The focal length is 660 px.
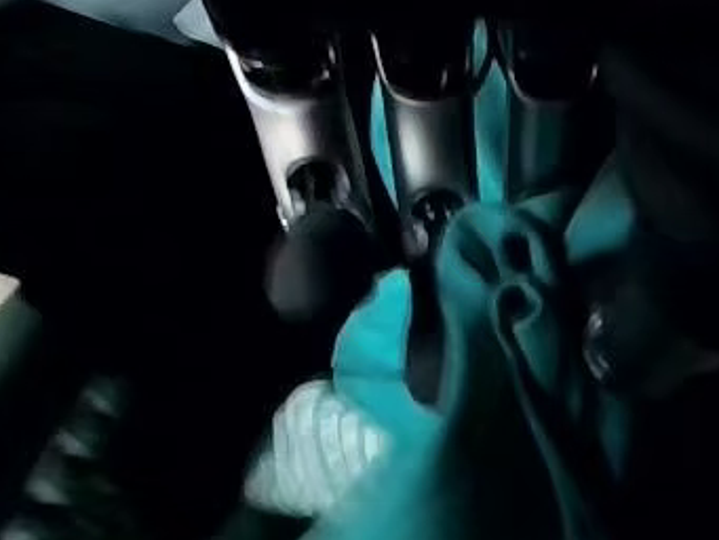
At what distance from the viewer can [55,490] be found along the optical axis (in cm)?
10.3

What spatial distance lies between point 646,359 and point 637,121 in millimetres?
29

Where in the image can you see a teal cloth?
(437,532)

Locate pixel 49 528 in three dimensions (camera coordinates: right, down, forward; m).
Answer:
(-0.042, 0.036, 0.099)

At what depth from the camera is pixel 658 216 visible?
0.215ft

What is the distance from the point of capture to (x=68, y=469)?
105 millimetres

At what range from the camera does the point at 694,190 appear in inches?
2.39

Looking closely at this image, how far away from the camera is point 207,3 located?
7.0 cm

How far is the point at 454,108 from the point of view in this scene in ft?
0.447

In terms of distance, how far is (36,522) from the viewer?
10.0 centimetres

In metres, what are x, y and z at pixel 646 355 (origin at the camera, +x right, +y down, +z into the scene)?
(0.033, 0.010, 0.072)

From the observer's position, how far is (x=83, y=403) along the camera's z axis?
110mm
